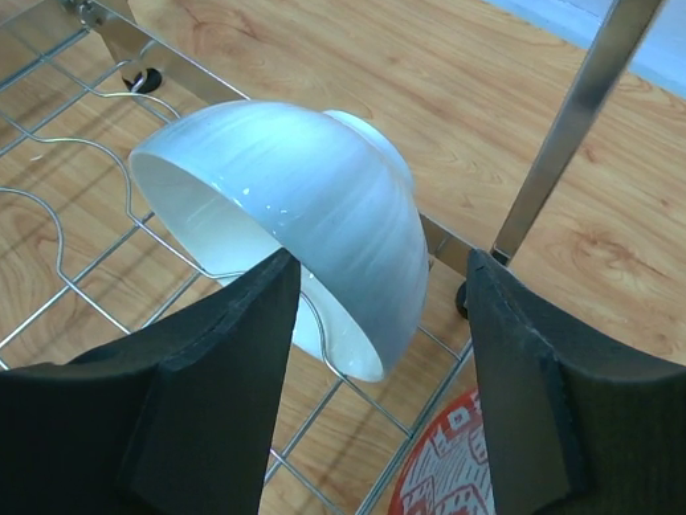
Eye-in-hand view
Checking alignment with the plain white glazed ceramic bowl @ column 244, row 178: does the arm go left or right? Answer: left
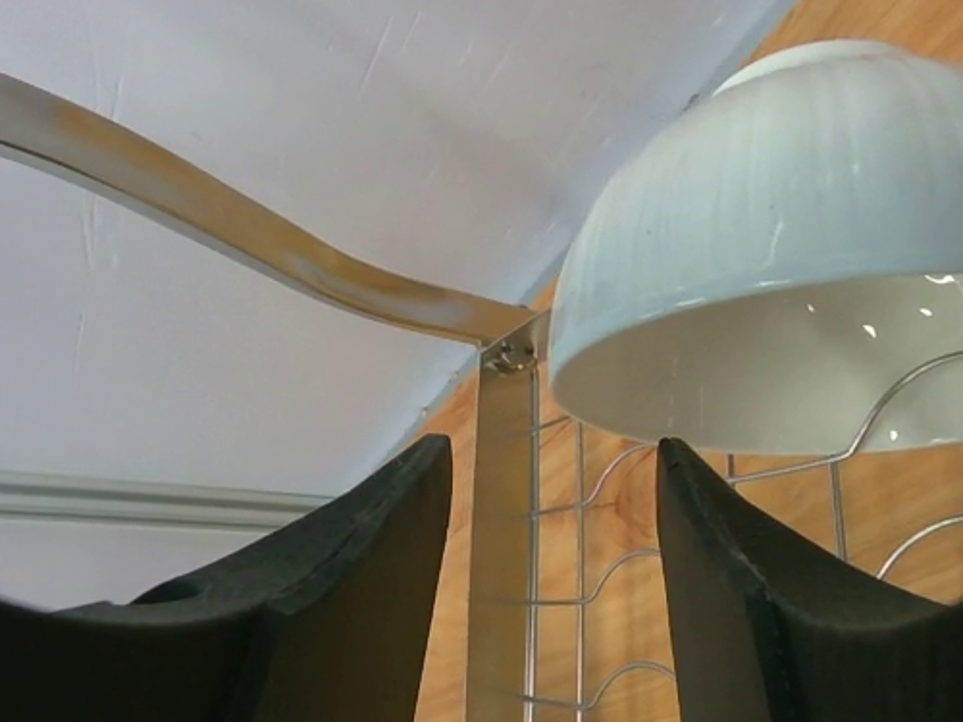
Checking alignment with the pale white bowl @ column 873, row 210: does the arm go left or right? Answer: right
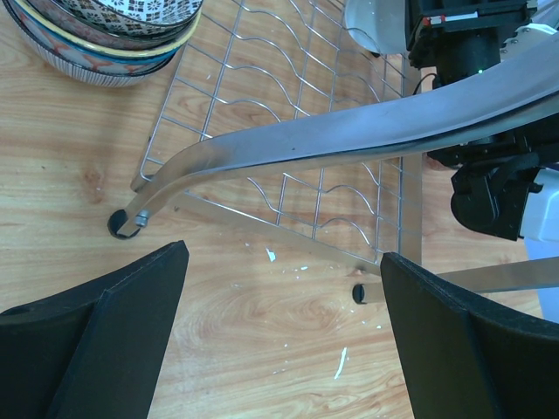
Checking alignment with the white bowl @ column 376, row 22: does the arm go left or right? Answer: right
